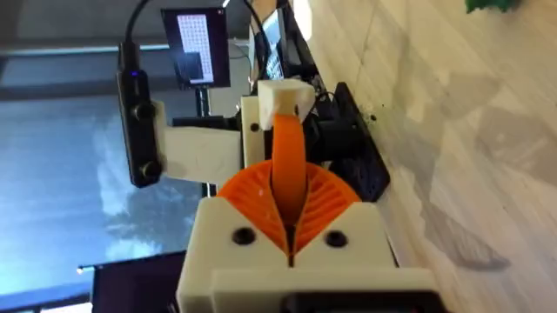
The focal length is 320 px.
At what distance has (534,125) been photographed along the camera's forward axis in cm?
22.7

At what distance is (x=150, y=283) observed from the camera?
148.7 cm

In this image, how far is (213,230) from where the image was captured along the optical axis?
139 mm

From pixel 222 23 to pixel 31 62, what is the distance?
8.473ft

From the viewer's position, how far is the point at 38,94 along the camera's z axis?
2890 millimetres

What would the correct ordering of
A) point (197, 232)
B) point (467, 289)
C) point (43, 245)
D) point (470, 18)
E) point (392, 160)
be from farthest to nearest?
point (43, 245)
point (392, 160)
point (467, 289)
point (470, 18)
point (197, 232)

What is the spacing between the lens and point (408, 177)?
0.384 meters

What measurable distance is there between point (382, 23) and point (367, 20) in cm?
4.2

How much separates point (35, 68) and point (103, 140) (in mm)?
1253

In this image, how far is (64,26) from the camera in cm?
319.0

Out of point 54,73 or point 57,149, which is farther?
point 54,73

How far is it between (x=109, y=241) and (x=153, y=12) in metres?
2.178

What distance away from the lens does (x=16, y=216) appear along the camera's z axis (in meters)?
2.123

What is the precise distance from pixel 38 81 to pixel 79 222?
1.685 meters

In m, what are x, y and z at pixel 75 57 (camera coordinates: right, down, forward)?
(-2.134, -0.974, 3.278)

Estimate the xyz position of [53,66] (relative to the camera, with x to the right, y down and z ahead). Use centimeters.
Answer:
(-227.1, -85.1, 315.6)

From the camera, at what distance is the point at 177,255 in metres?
1.604

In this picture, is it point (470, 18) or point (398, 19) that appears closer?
point (470, 18)

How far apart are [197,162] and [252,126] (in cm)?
8.2

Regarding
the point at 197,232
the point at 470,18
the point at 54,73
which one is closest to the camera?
the point at 197,232

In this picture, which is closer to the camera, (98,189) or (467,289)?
(467,289)

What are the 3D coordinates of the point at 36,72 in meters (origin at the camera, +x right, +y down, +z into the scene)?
(-2.376, -0.769, 3.069)

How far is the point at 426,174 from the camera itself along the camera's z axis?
352 mm
